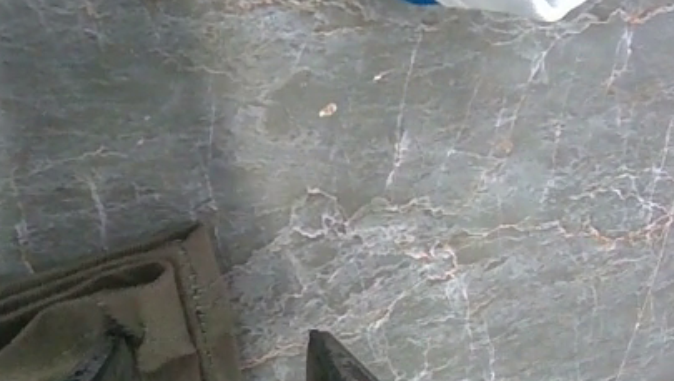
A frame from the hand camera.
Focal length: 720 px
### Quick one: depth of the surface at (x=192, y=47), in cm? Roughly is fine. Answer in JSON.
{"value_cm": 13}

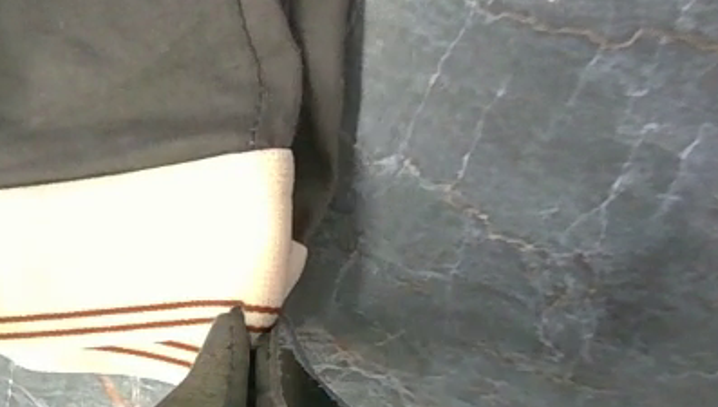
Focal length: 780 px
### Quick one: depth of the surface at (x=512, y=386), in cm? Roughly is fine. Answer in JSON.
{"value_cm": 15}

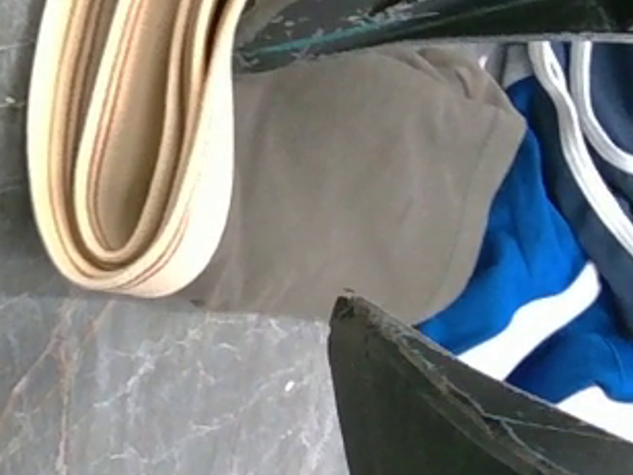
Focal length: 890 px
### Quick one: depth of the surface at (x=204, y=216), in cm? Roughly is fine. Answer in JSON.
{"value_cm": 16}

